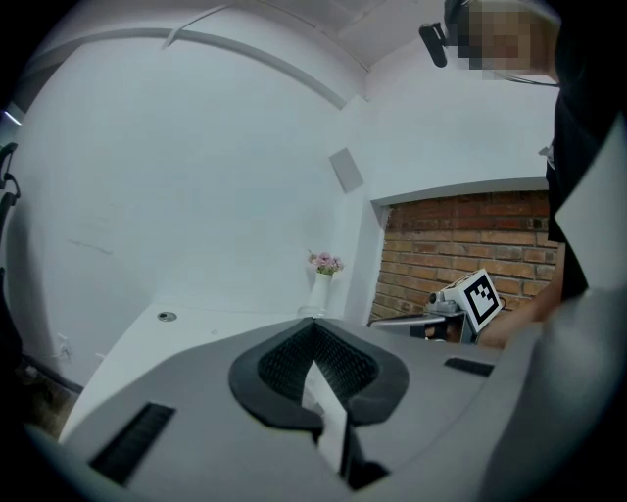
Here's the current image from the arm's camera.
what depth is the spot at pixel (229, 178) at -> 50.5 centimeters
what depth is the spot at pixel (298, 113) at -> 63.2 centimeters
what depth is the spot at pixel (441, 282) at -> 50.5 centimeters
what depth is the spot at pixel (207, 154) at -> 44.2 centimeters
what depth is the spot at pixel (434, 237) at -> 56.4 centimeters
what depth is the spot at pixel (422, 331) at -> 13.6 centimeters
